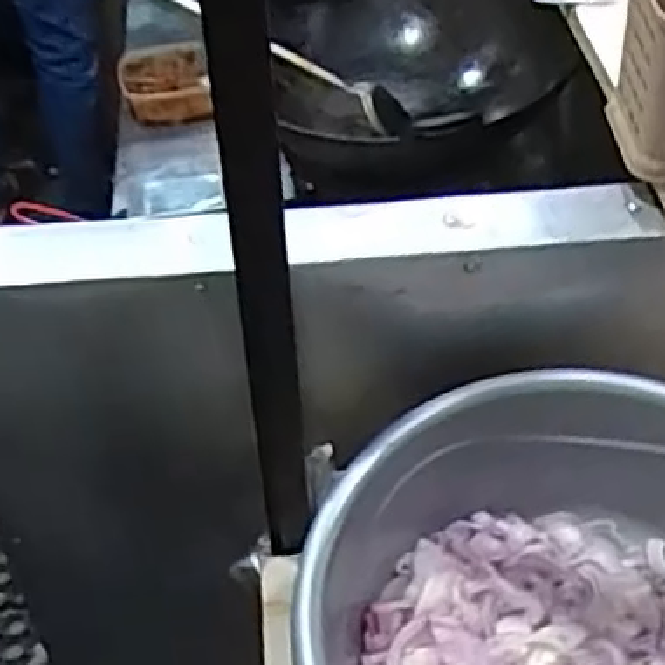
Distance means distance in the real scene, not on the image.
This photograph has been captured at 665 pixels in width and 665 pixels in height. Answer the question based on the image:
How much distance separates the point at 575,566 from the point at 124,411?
32.7cm

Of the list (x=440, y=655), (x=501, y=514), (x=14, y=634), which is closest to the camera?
(x=440, y=655)

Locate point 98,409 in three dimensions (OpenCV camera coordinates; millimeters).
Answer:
(-155, 51, 713)

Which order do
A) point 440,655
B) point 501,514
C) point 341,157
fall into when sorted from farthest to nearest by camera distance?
point 341,157 → point 501,514 → point 440,655

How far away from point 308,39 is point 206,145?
8.96 inches

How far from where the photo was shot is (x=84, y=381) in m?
0.696

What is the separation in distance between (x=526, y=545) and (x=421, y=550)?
0.076 m

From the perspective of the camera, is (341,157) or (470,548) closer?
(470,548)

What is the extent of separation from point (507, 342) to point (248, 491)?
0.711ft

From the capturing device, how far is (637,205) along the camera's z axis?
688mm

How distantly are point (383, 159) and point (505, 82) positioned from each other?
26.8 centimetres

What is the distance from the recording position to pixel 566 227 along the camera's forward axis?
2.218ft

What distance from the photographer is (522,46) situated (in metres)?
1.384

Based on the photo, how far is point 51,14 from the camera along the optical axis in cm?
200.3

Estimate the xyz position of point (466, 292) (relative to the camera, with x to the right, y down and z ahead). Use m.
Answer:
(0.088, -0.026, 0.683)

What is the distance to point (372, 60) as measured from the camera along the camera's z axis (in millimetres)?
1557

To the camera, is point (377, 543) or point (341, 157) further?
point (341, 157)

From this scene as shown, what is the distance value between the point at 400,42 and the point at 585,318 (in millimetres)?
911

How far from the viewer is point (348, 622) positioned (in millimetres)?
679

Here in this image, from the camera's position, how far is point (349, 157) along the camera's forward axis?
4.184 ft

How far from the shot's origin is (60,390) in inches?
27.61

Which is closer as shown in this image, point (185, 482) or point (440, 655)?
point (440, 655)

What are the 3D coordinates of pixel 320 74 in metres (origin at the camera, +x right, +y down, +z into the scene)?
(-0.016, -0.360, 1.475)
